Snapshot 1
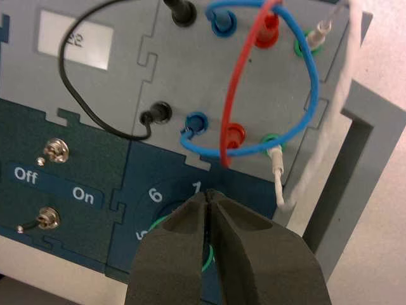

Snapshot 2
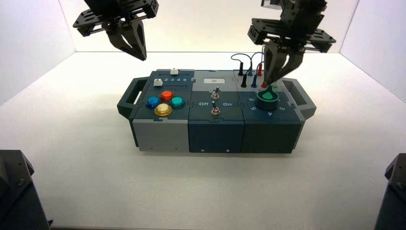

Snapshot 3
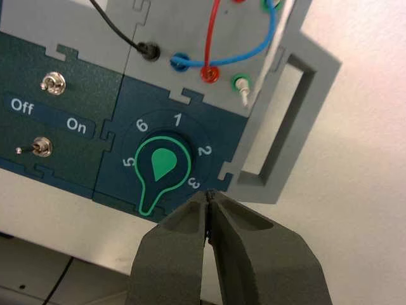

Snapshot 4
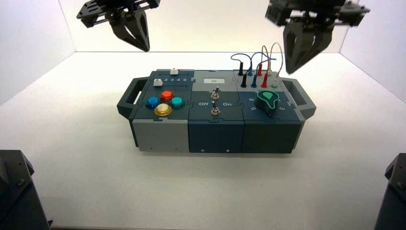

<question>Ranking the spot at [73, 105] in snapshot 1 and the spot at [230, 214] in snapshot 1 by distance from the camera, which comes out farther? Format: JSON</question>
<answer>{"result": "spot at [73, 105] in snapshot 1"}</answer>
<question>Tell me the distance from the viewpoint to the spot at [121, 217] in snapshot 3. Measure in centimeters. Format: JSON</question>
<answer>{"result_cm": 33.2}</answer>
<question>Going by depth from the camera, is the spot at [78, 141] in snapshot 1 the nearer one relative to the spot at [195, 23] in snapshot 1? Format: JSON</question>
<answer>{"result": false}</answer>
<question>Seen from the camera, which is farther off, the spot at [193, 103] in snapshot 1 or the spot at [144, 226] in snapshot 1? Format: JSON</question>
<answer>{"result": "spot at [144, 226] in snapshot 1"}</answer>
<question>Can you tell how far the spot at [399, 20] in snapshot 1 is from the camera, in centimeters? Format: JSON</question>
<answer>{"result_cm": 21.1}</answer>
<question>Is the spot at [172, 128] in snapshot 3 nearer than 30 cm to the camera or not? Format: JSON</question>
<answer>{"result": true}</answer>
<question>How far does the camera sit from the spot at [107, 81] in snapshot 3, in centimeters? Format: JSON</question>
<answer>{"result_cm": 19.9}</answer>
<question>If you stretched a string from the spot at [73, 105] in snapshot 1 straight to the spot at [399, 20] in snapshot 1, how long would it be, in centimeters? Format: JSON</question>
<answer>{"result_cm": 24.7}</answer>
